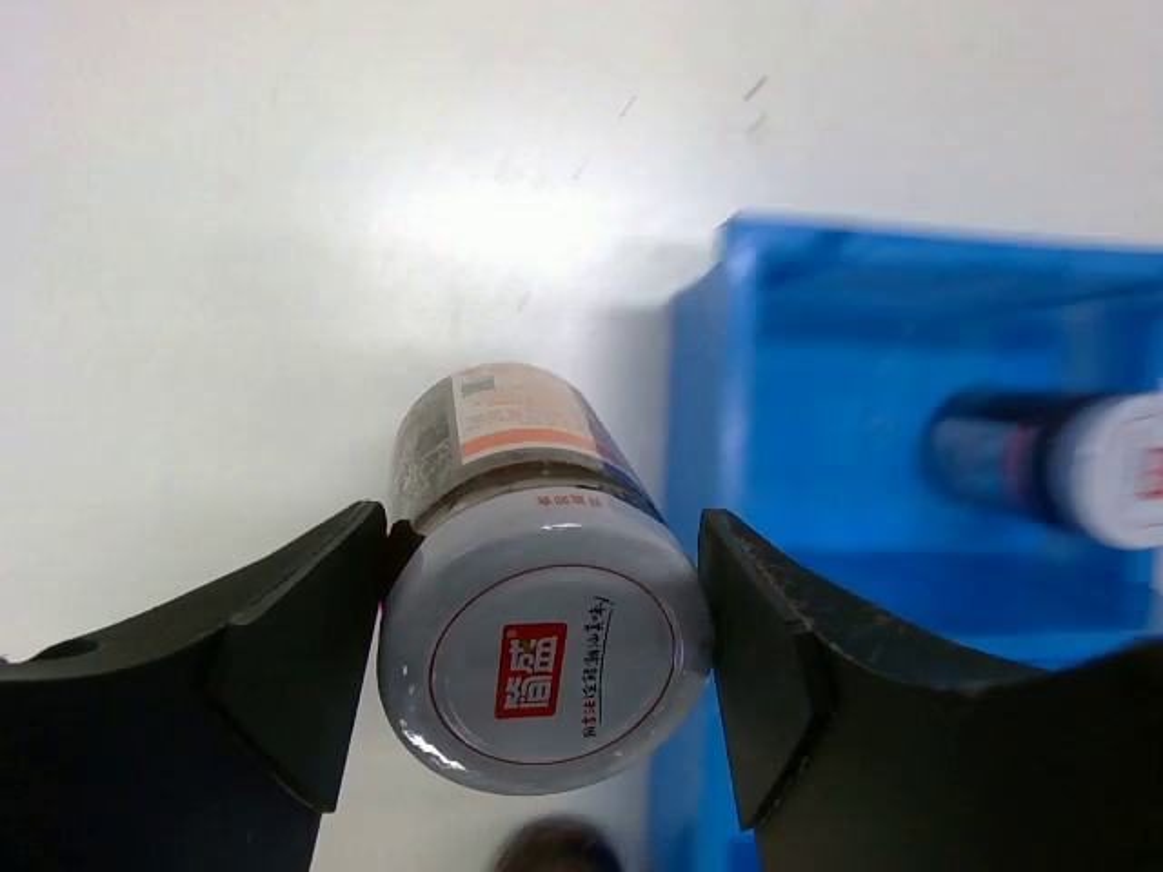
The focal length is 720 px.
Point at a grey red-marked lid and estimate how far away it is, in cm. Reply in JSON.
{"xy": [547, 631], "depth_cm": 12.1}
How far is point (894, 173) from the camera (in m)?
0.357
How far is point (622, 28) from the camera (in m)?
0.334
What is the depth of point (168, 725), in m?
0.069
